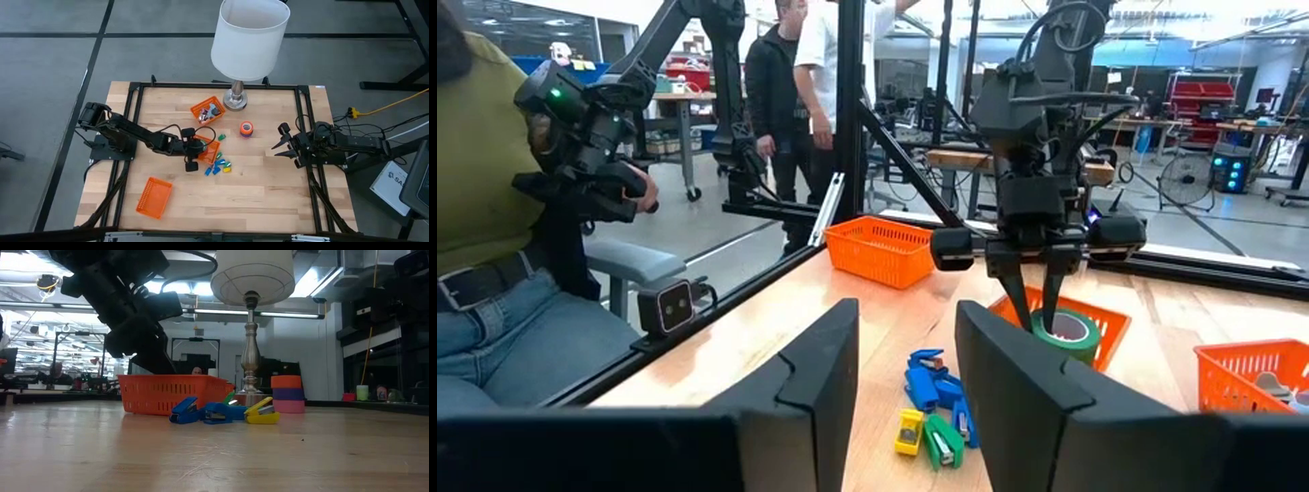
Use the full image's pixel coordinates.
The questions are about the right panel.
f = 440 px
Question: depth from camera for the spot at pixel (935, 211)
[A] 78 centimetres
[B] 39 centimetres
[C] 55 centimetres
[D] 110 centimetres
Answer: [A]

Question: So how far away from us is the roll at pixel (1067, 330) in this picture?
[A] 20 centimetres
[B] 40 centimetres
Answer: [B]

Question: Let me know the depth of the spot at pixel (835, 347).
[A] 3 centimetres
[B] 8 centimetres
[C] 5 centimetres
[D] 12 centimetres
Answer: [B]

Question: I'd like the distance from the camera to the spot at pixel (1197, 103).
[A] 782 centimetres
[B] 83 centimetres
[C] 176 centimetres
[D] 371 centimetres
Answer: [D]

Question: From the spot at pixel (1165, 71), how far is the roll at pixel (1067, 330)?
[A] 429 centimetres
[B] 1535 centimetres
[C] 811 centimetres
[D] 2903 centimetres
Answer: [A]

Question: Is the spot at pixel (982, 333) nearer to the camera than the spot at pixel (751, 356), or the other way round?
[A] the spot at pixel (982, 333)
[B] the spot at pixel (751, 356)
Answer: [A]

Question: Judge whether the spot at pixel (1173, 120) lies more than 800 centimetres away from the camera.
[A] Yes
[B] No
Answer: [B]

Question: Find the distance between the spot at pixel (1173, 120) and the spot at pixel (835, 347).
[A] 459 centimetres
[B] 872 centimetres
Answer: [A]

